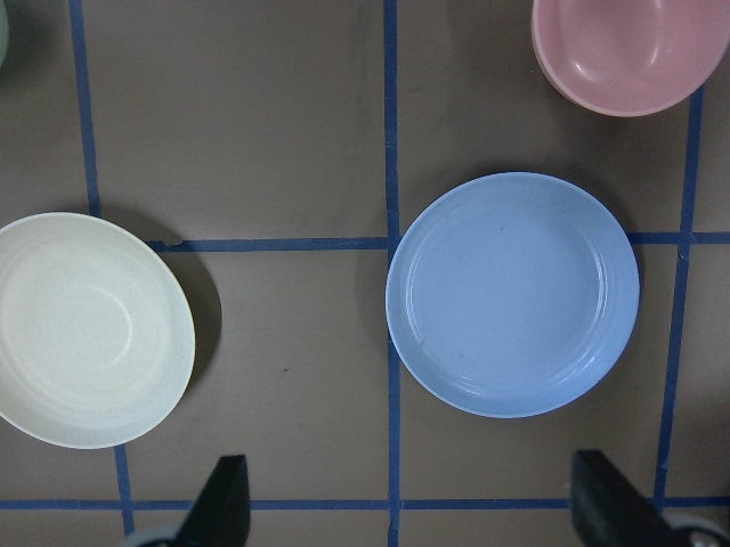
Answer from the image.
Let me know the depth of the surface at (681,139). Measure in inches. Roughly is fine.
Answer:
17 in.
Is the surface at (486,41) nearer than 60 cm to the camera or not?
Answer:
Yes.
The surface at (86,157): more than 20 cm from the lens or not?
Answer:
Yes.
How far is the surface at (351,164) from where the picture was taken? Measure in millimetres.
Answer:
430 mm.
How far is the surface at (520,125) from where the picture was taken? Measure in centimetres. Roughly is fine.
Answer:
42 cm.
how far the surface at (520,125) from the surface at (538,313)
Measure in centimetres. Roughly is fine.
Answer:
16 cm.
